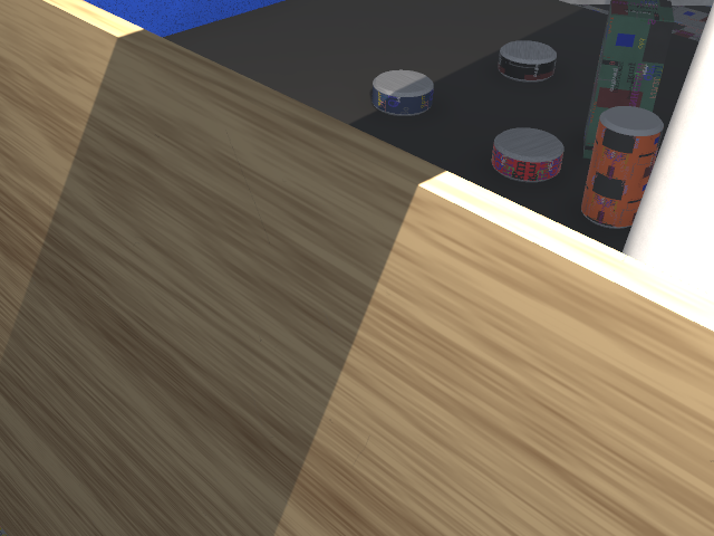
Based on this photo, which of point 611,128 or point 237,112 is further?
point 611,128

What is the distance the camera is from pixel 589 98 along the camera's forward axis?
1.245 m

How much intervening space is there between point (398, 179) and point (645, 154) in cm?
58.7

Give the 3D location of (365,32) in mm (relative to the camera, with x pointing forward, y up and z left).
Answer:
(1439, 394, -14)

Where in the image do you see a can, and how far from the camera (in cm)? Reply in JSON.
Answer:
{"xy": [620, 165], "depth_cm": 91.7}

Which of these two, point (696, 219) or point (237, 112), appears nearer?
point (696, 219)

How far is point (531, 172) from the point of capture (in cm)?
103.3

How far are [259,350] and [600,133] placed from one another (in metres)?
0.519

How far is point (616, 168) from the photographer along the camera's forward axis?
3.021ft

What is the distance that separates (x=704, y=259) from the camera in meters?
0.411

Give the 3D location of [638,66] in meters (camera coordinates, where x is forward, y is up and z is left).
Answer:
(1.016, 0.237, -0.331)

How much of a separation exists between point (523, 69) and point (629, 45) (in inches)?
11.03

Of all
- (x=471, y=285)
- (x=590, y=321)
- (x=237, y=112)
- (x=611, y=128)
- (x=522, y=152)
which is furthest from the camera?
(x=522, y=152)

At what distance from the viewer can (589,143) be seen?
3.560ft

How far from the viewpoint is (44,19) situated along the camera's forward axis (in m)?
0.596

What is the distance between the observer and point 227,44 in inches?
54.58

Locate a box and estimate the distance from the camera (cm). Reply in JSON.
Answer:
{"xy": [629, 59], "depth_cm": 101.4}

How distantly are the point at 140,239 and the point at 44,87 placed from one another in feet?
0.452

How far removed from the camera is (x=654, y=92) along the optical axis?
1029 mm
